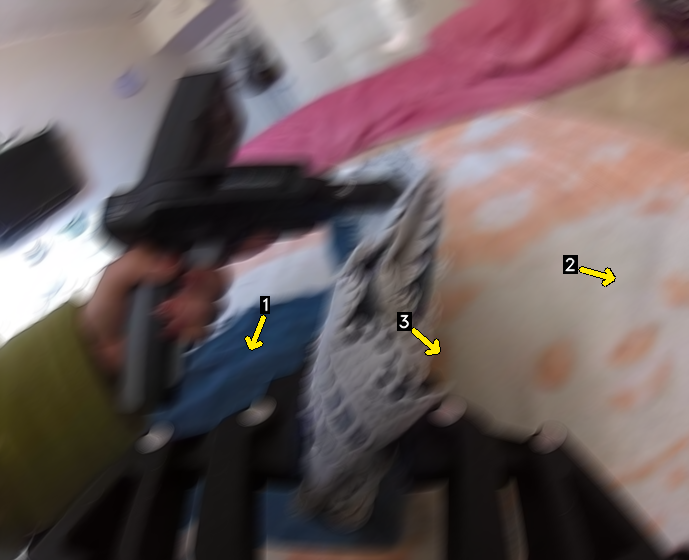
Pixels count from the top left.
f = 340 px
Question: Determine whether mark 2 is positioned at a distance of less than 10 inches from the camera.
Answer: Yes.

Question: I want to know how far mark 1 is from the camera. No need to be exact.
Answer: 12 inches.

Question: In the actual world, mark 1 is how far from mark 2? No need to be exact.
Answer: 11 inches.

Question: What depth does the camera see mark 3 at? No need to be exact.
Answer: 8 inches.

